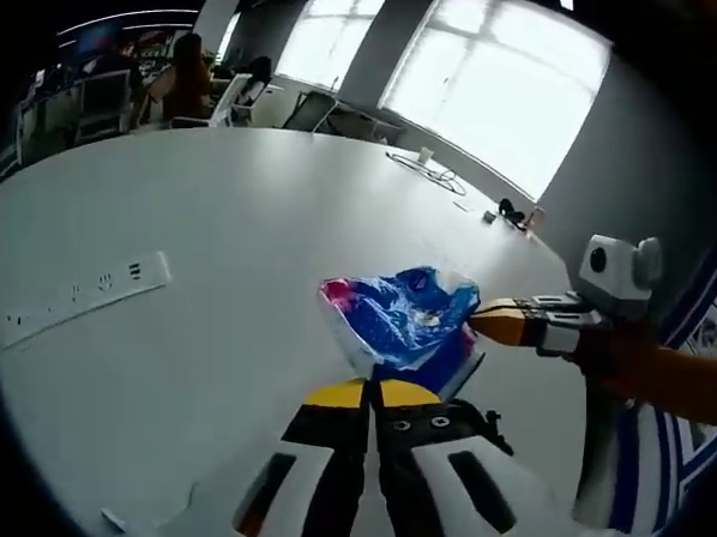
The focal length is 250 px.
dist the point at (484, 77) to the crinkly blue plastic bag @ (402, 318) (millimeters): 2367
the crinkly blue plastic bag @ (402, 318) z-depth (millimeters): 166
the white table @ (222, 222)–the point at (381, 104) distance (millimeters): 2462
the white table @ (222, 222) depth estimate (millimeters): 316
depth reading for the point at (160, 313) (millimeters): 185
